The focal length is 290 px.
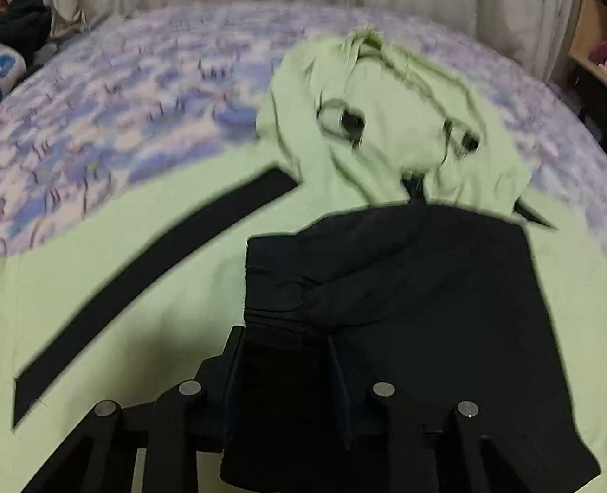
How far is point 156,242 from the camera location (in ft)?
0.426

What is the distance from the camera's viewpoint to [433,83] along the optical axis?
0.873 feet

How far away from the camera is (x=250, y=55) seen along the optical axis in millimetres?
298

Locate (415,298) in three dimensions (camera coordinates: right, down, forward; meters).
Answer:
(0.052, 0.023, 0.125)

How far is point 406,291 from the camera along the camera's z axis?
0.414 feet

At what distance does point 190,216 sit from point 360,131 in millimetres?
126

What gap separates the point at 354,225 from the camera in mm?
144

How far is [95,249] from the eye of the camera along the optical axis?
0.129 m

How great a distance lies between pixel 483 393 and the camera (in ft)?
0.325

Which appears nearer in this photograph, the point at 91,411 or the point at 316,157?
the point at 91,411

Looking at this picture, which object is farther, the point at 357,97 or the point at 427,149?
the point at 357,97

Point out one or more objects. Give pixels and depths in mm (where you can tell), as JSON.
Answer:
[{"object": "light green hoodie", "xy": [108, 311], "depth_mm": 105}, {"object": "wooden shelf", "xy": [594, 30]}]

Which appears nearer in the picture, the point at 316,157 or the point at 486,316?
the point at 486,316

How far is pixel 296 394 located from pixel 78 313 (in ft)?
0.358

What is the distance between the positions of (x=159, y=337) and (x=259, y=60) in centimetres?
32.4

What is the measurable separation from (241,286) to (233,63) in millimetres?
297

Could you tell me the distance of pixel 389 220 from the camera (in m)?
0.144

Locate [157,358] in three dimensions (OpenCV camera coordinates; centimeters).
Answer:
(-5.8, 4.4, 9.7)
